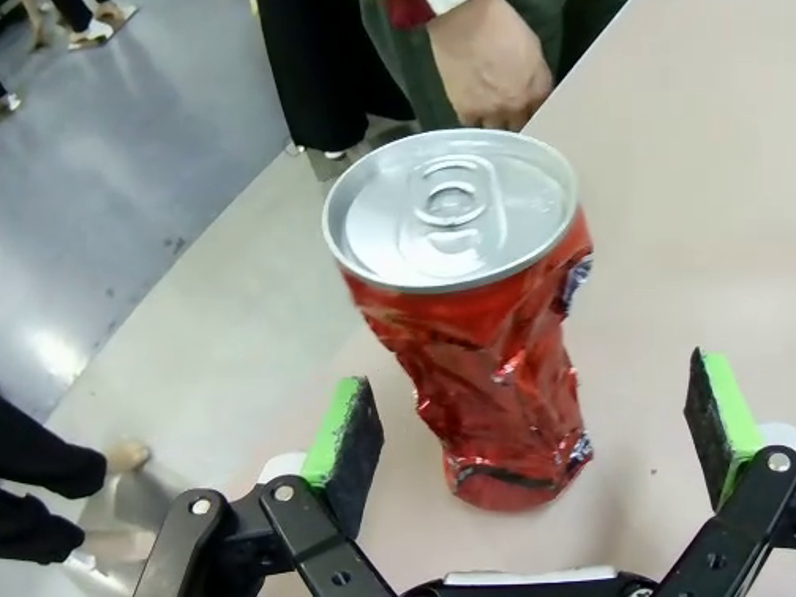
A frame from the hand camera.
How about the red crushed can, does it exceed 0.072 metres across? Write 1 for yes and 0 for no. 0
